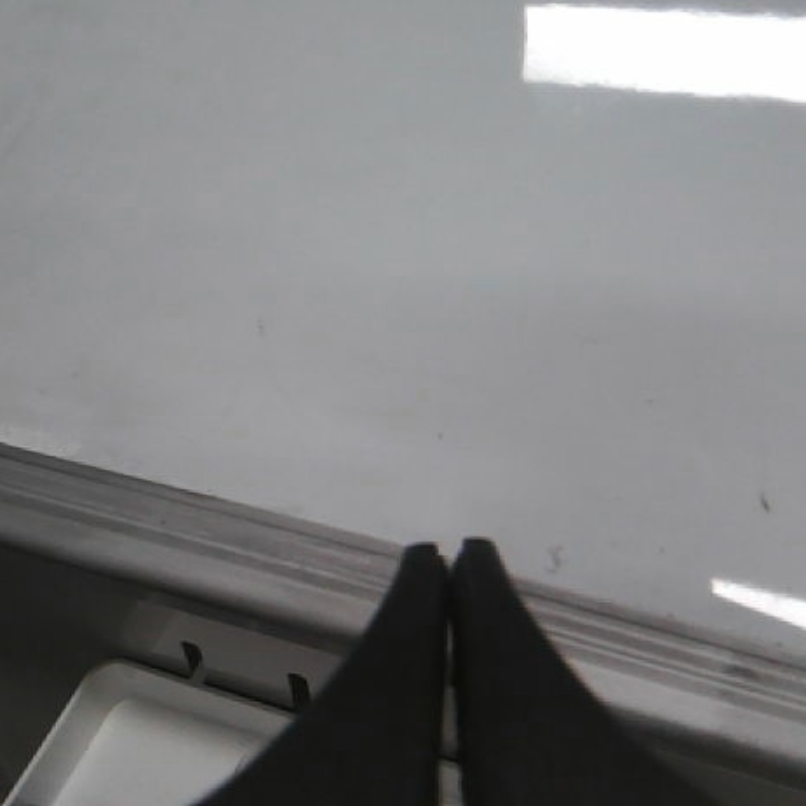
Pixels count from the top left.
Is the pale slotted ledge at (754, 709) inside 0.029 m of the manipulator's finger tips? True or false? False.
